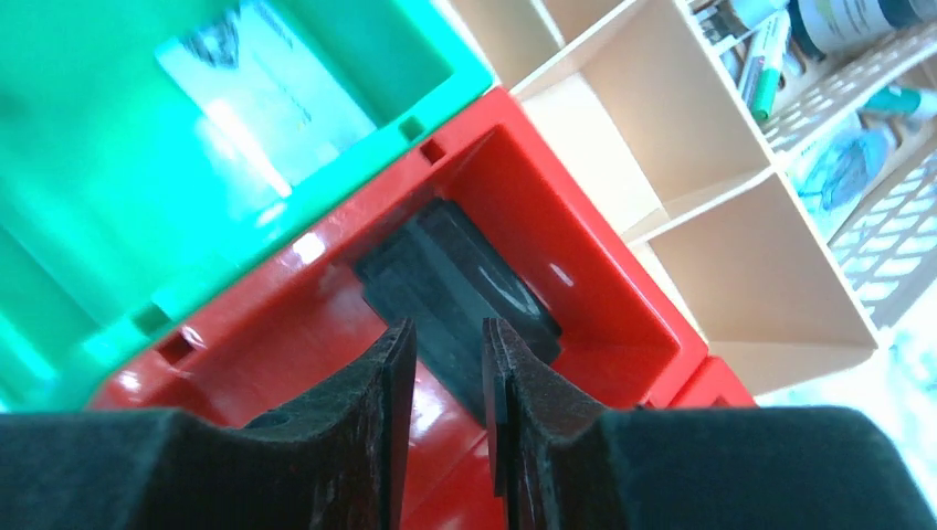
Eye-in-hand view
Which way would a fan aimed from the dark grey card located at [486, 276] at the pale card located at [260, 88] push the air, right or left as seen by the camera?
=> left
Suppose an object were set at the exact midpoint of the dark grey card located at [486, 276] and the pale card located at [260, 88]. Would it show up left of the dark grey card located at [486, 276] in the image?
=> yes
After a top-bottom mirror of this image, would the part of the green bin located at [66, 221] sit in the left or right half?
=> left
